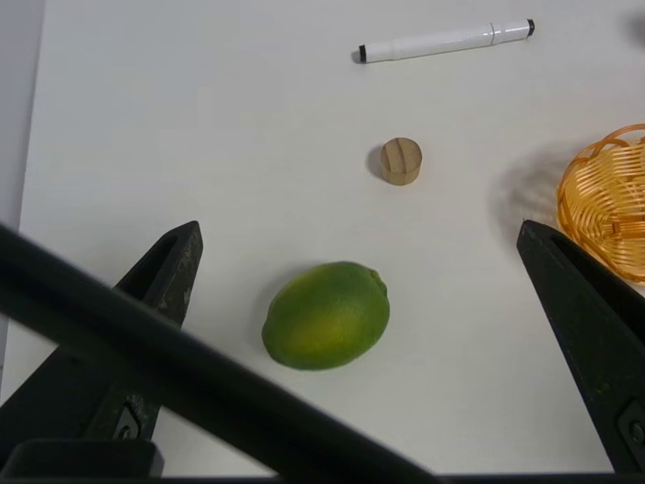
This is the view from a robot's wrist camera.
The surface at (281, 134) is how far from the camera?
0.371 metres
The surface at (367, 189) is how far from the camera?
0.346 metres
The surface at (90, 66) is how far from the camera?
0.420 metres
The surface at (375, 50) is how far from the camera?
0.375 metres
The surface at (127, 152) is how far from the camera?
0.381 metres
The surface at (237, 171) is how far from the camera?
0.364 metres
